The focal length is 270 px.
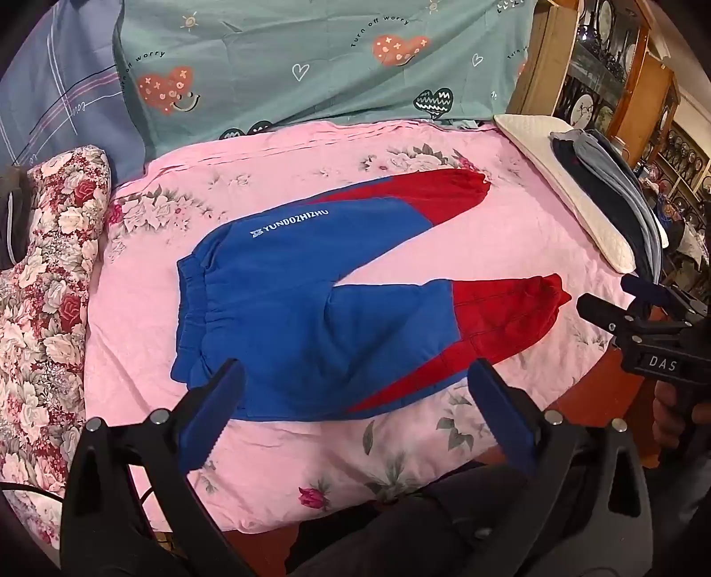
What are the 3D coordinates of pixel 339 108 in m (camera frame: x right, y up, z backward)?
(-0.041, 0.452, -0.603)

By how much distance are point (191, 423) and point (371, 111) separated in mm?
774

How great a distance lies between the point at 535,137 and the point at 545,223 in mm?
341

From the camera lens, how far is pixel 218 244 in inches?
15.26

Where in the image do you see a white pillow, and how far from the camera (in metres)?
(572, 196), 0.538 metres

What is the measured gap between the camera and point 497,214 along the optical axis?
523mm

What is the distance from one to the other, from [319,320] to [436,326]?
0.493ft

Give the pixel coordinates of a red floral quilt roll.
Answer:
(49, 275)

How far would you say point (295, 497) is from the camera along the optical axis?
0.712ft

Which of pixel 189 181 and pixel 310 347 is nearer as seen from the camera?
pixel 310 347

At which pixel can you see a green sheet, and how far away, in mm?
(312, 58), 470 mm

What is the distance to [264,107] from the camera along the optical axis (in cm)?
53.7

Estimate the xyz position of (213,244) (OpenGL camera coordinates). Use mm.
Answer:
(-221, 62, -386)

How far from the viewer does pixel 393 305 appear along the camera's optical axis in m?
0.363

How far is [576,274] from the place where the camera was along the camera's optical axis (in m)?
0.445

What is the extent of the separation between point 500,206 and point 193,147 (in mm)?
732

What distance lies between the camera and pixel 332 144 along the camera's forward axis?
58.2cm

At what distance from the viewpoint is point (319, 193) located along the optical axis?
0.487m

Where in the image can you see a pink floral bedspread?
[489, 256]

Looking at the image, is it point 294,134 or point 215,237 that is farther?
point 294,134
